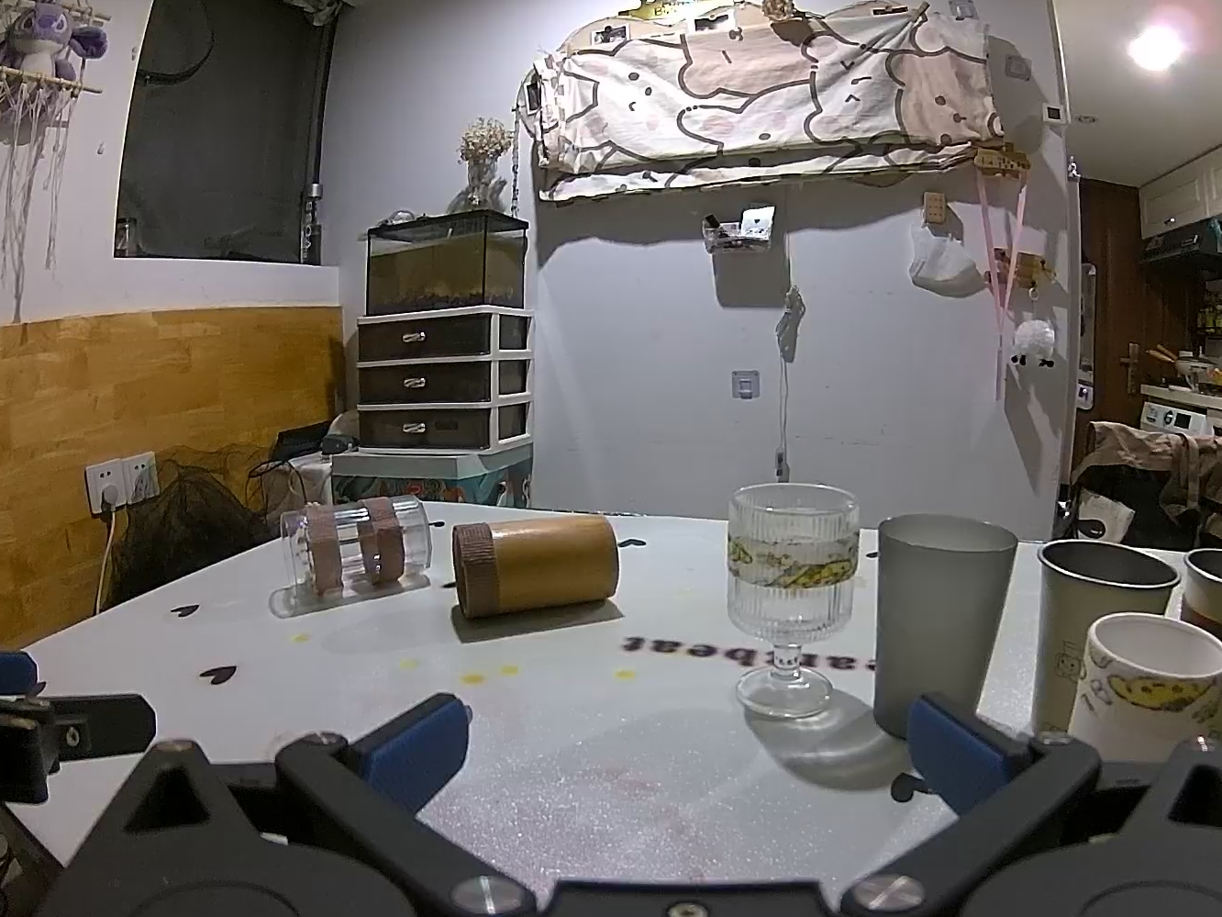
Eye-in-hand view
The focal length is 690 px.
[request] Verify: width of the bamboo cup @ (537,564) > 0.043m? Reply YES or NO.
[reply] YES
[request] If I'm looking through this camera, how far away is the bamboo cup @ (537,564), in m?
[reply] 0.496m
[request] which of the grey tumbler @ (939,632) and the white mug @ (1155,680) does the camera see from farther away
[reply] the grey tumbler
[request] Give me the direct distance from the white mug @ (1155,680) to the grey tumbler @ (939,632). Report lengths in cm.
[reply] 13.4cm
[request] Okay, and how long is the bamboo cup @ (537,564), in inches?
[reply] 4.9in
